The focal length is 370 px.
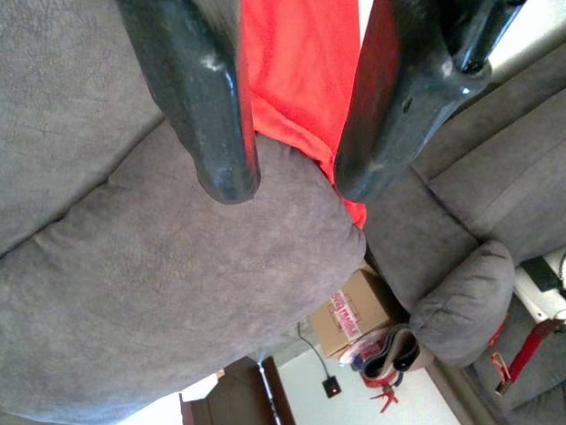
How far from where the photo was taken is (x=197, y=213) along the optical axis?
1.109ft

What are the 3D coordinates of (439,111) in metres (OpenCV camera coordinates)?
(0.026, -0.017, 0.062)

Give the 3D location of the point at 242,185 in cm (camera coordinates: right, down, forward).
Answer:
(-1.0, -0.7, 8.9)

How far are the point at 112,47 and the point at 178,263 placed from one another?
188 mm

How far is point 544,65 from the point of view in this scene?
91.1cm

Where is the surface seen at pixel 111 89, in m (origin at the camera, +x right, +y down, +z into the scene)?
(-0.134, -0.096, 0.287)

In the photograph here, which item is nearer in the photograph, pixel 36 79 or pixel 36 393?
pixel 36 79

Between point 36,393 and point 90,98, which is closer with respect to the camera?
point 90,98

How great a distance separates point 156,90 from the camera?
63 millimetres

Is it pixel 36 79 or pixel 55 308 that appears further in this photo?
pixel 55 308

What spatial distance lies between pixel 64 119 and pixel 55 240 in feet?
0.398

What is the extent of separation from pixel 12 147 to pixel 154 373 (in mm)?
272

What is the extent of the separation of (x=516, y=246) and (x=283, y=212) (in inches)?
30.89

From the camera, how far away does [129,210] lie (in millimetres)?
333

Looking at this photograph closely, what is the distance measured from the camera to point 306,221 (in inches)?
14.16

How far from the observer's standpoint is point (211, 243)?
34.8 cm

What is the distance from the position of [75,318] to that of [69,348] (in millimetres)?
40

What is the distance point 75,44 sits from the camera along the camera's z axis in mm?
253

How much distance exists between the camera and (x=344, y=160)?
0.328ft

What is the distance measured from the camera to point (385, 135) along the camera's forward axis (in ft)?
0.227

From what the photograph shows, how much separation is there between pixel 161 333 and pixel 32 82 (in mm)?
255
